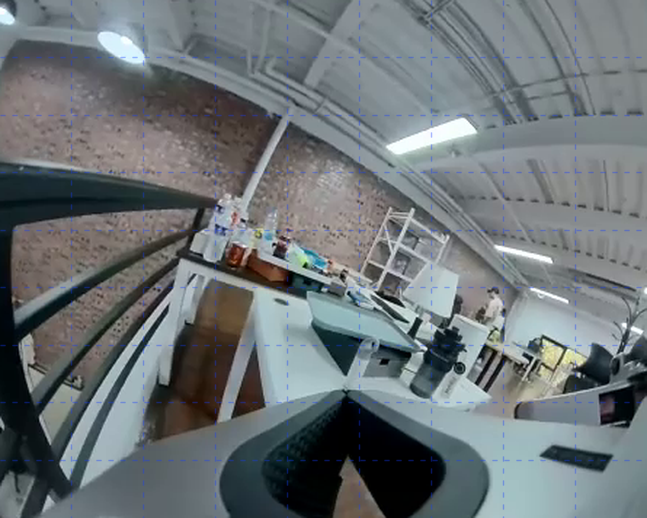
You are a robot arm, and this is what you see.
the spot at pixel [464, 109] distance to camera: 1.97 m
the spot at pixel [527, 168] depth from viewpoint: 2.16 m
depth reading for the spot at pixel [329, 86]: 2.68 m
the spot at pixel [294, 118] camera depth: 2.95 m
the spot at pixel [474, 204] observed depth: 3.84 m
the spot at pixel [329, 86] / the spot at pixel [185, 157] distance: 2.13 m
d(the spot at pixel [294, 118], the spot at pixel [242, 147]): 0.85 m
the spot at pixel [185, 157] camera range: 2.57 m
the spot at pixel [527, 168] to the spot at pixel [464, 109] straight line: 1.24 m
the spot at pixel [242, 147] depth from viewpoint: 2.82 m
